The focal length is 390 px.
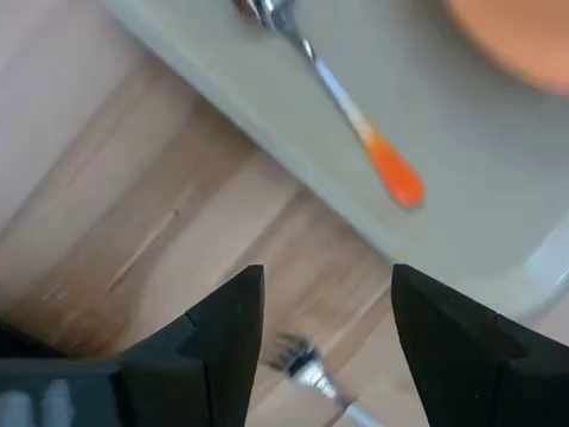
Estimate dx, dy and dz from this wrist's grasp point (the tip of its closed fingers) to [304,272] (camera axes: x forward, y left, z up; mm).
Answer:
(117, 2, -14)

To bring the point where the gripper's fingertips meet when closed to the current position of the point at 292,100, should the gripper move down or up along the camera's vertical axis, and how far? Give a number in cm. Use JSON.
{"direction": "up", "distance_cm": 7.8}

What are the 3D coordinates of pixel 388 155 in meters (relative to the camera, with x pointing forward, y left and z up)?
(0.216, -0.059, 0.032)

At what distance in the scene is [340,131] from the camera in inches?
8.16

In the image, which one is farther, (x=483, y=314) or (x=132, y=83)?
(x=132, y=83)

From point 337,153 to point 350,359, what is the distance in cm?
13.5

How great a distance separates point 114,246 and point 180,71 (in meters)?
0.09

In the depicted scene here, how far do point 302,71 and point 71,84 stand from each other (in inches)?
4.25

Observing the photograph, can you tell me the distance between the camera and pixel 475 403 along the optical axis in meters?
0.07

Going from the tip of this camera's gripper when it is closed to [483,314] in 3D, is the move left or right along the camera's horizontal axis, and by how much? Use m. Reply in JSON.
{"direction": "right", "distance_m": 0.025}

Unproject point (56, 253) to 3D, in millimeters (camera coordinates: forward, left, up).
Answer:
(193, 113, -20)

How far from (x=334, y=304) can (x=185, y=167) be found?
0.394 ft

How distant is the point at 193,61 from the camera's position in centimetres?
17.9

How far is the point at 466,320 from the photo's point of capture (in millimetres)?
71

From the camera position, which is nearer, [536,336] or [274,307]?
[536,336]

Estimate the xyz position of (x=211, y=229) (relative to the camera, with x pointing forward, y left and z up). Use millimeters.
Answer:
(207, 39, -9)

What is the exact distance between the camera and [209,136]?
0.638 feet

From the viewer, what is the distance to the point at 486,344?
62 millimetres

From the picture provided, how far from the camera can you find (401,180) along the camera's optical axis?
0.22m

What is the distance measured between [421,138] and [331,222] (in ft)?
0.23

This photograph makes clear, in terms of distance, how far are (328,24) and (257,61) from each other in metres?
0.04

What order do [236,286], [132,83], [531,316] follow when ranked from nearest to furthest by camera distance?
[236,286] < [132,83] < [531,316]

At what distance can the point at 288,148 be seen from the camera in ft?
0.66

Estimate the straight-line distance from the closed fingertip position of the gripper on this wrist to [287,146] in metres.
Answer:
0.11

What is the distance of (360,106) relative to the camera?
0.21m

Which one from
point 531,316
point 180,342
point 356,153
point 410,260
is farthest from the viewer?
point 531,316

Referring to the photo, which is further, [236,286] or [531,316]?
[531,316]
